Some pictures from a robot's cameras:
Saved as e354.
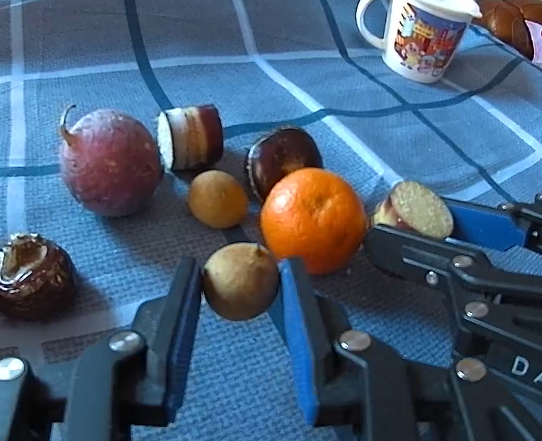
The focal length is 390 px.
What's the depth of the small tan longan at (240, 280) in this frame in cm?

11.6 cm

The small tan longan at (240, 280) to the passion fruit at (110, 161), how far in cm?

8.0 cm

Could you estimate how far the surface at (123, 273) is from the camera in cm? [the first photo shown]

16.1 cm

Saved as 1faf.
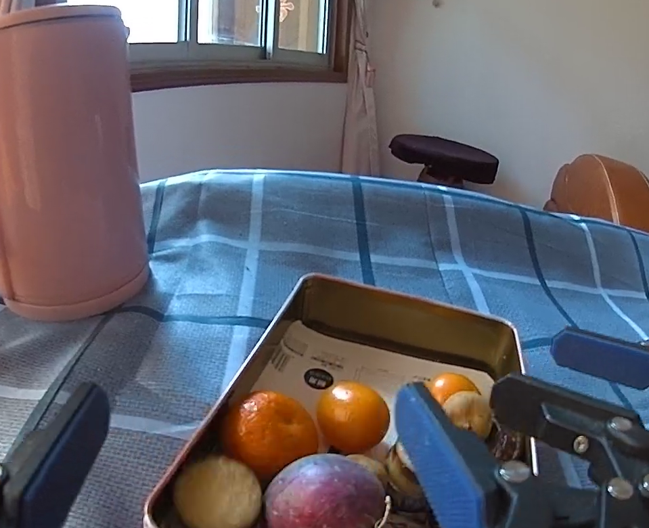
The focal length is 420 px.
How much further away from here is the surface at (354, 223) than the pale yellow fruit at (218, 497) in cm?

27.7 cm

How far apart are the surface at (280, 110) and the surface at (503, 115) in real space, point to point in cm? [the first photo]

24.2 cm

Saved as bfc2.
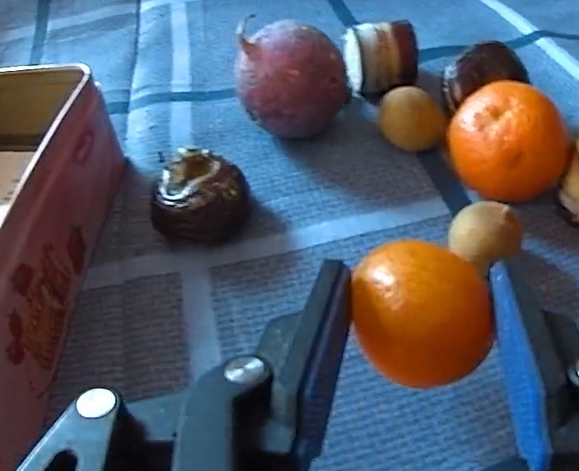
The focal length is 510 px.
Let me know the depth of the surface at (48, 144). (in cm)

16.2 cm

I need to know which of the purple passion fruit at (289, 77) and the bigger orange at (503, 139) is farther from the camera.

the purple passion fruit

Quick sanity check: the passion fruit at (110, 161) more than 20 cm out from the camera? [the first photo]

no

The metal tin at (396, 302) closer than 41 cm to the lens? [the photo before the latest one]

yes

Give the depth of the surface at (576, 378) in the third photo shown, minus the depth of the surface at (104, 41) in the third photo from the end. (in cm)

-20.2 cm

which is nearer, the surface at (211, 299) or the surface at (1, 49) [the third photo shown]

the surface at (211, 299)

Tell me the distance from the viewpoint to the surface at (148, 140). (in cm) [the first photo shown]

16.7 cm

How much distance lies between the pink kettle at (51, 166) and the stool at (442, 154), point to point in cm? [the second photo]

198.8 cm

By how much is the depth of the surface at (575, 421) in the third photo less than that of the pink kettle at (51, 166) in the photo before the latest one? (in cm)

15.9 cm

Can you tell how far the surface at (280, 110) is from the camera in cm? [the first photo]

27.2 cm

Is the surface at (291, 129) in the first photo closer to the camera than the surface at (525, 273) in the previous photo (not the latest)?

yes

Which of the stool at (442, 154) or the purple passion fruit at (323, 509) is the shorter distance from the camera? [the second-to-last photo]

the purple passion fruit

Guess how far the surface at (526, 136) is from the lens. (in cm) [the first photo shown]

31.3 cm

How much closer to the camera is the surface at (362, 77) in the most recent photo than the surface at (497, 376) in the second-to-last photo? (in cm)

3.8 cm

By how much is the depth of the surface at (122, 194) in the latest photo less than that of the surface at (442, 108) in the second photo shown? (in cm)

218.2 cm

